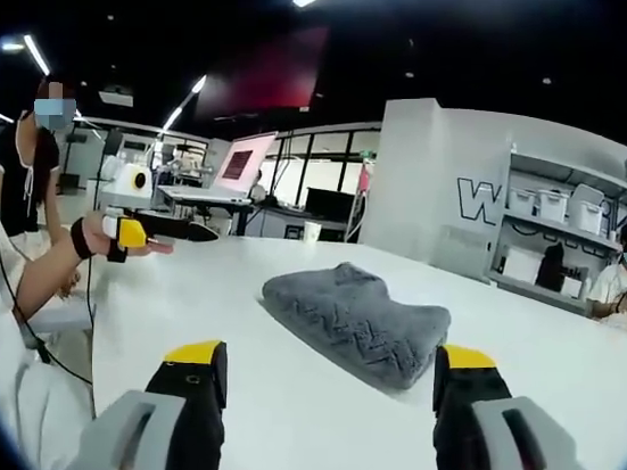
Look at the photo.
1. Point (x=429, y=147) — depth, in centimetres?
Looks like 243.5 centimetres.
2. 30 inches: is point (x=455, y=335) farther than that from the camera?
no
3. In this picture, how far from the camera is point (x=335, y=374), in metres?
0.218 metres or so.
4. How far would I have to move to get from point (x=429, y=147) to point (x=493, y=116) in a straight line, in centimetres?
About 98.2 centimetres apart.
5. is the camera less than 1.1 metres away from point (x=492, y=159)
no
